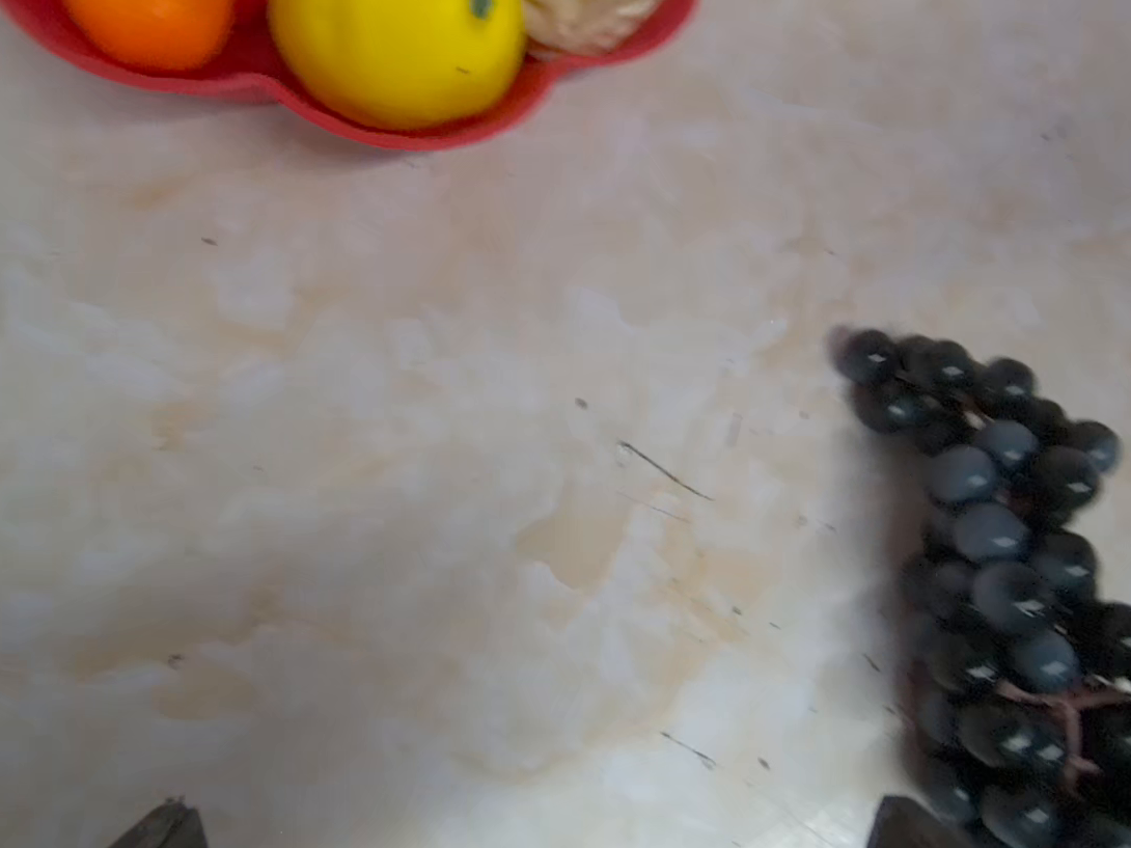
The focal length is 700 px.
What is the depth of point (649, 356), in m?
0.244
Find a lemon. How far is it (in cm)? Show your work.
Position in the image: (395, 12)
Endpoints: (268, 2), (520, 2)
Size in the image = 520 - 268 = 252 px
Physical size ≈ 7.0 cm
Distance from the camera = focal length * physical size / size in the image = 700 * 7.0 / 252 = 19.4 cm
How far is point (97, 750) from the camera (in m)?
0.178
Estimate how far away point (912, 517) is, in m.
0.249
